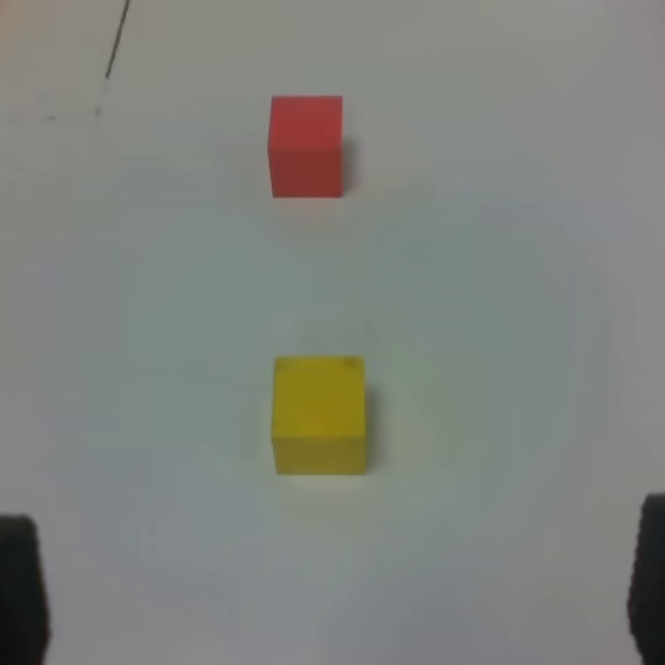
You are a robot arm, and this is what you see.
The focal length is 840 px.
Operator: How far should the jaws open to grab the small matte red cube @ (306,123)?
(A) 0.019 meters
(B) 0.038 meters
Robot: B
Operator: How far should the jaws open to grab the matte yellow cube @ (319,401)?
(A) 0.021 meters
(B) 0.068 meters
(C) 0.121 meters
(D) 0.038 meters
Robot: D
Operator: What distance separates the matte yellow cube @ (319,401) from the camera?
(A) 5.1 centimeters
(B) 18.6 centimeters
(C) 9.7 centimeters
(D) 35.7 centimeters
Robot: D
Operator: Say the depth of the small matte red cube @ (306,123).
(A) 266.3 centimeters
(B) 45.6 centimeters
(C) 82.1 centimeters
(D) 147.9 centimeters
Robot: B
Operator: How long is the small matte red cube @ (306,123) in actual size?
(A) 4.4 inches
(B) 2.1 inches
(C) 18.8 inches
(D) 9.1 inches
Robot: B
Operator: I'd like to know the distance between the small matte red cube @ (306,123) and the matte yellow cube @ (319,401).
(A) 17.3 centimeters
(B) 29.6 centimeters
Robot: A
